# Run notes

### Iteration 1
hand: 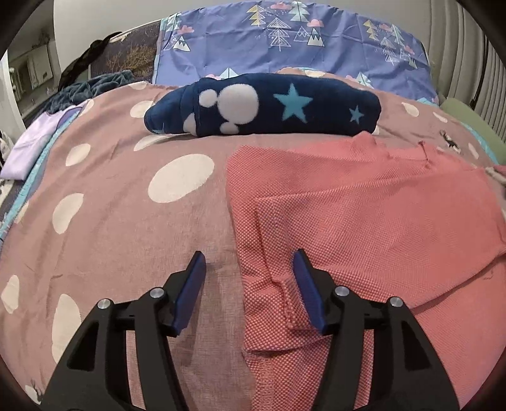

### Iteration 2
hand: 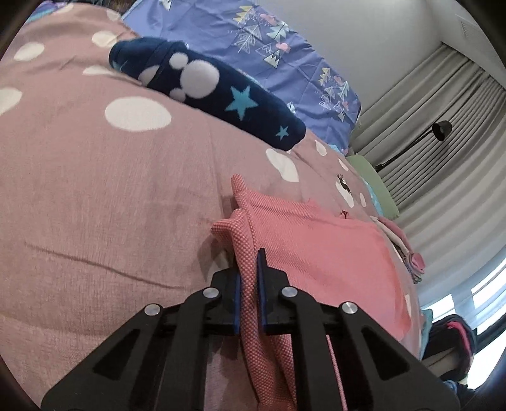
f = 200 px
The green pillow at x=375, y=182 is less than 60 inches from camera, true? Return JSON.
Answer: {"estimate": true}
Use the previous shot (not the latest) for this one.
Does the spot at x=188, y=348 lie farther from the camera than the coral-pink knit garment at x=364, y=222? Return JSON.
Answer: {"estimate": false}
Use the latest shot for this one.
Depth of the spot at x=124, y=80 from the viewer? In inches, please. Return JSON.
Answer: {"estimate_in": 7.5}
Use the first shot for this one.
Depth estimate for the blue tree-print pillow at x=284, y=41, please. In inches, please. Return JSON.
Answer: {"estimate_in": 24.0}
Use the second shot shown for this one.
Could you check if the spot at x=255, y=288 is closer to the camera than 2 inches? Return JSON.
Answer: {"estimate": false}
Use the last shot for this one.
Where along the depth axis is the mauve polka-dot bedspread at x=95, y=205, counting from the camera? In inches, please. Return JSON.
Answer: {"estimate_in": 3.2}
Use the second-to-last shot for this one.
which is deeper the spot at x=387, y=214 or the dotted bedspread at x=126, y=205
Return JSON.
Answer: {"estimate": "dotted bedspread at x=126, y=205"}
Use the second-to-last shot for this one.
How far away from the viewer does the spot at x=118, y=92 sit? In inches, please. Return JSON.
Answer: {"estimate_in": 15.2}
